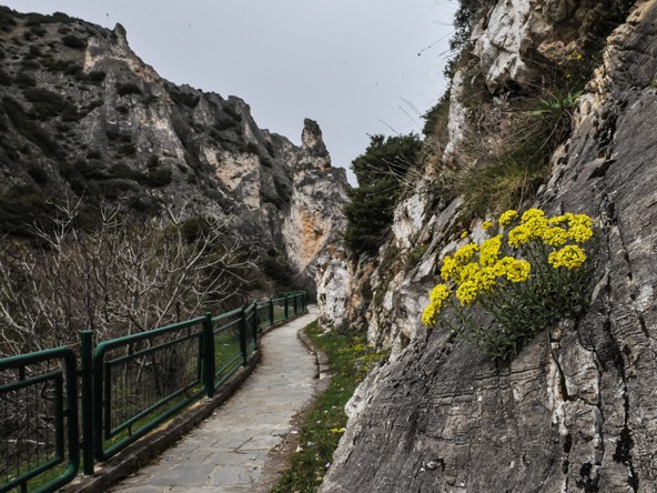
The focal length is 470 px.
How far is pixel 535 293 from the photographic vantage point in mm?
2679

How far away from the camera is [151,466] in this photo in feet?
15.5

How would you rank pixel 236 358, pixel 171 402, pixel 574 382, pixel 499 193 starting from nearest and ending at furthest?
pixel 574 382, pixel 499 193, pixel 171 402, pixel 236 358

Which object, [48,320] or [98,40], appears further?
[98,40]

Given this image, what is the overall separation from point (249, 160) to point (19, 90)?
2263 centimetres

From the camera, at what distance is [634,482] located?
5.77 ft

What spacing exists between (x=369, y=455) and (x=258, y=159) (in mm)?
55626

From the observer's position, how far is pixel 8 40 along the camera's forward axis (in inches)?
2048

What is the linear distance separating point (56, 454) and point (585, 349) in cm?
406

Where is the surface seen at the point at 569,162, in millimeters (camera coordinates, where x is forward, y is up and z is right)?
(3789, 701, 2019)

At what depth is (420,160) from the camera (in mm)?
9645

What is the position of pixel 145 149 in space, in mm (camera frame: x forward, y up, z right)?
(45899, 9363, -17506)

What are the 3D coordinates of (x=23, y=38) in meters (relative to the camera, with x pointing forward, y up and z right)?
(53.40, 23.03, -33.58)

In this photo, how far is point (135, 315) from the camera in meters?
7.53

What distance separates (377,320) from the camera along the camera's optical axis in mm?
11091

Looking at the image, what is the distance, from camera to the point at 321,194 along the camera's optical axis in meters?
46.4

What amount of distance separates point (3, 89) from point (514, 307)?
52.9m

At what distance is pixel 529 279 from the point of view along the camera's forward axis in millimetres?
2873

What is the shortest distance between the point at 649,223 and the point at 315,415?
4896mm

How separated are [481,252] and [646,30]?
2785 mm

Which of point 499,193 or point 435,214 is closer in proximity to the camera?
point 499,193

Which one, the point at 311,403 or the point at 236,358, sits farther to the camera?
the point at 236,358

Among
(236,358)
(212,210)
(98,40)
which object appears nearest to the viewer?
(236,358)
